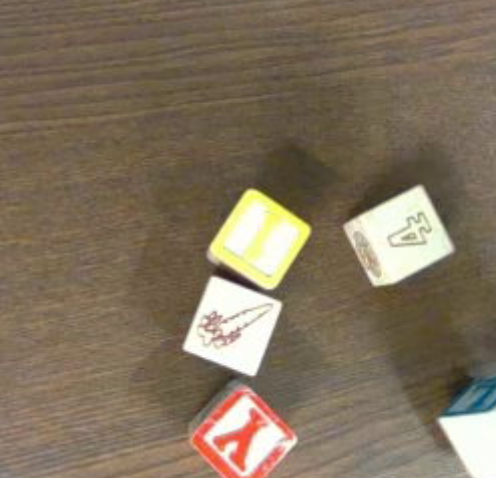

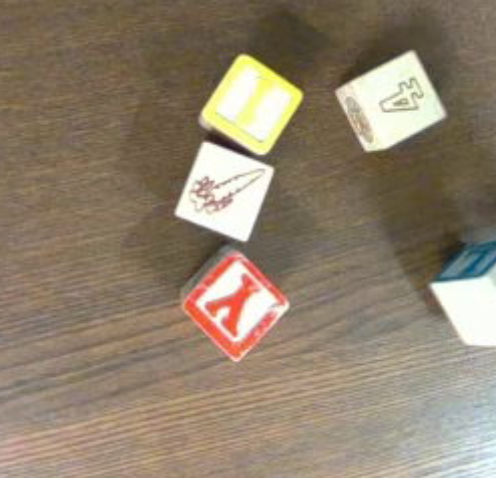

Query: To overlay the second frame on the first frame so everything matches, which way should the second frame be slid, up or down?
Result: down
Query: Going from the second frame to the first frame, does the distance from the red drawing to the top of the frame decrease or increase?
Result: increase
